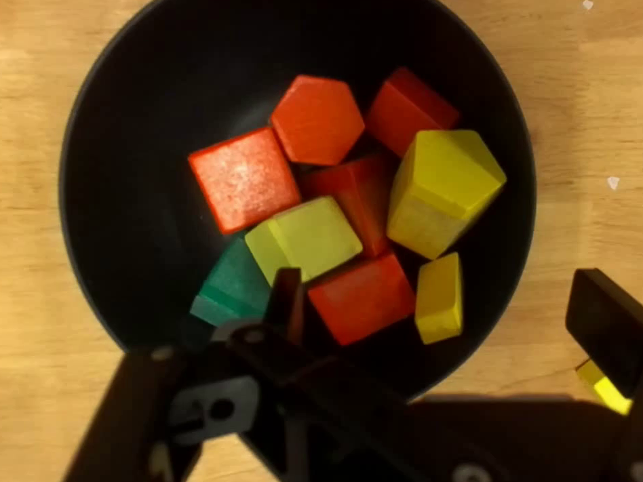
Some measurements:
depth check: the chunkier yellow block at (447, 184) beyond the red block at (361, 295)? Yes or no?
No
Checking: how far is the surface at (309, 51) from my camera right now?
Approx. 21.6 cm
does the surface at (239, 227) sit further than 10 cm away from the lens
Yes or no?
Yes
